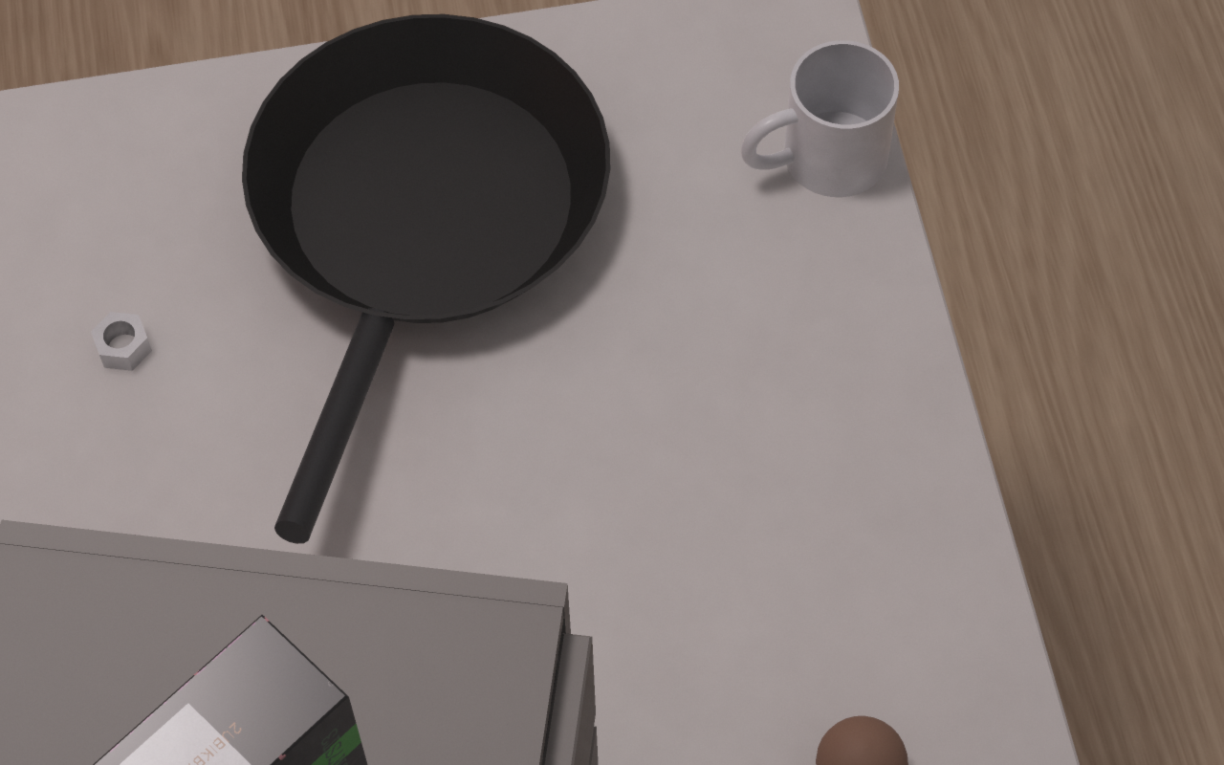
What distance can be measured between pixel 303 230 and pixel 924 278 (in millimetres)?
409

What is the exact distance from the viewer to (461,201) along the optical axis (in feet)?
5.383

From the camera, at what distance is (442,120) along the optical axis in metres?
1.673

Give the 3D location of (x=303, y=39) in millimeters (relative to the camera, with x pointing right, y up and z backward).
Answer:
(-356, 395, -2851)

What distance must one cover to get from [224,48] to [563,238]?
1329 millimetres

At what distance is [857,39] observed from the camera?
5.601 feet

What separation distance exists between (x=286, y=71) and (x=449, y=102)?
11.8cm

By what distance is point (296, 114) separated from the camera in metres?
1.652

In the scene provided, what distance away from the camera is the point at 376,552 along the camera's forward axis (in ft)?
4.986

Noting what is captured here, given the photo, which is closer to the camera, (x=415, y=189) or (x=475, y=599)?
(x=475, y=599)

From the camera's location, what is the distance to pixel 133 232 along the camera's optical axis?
5.369 feet

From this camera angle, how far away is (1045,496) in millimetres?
2552

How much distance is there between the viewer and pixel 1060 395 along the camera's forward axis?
2610 millimetres

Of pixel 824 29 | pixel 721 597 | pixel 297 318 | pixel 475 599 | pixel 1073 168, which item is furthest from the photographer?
pixel 1073 168

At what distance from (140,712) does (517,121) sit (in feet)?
2.611

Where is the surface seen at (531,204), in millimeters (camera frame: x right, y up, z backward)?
(-54, 118, -1639)

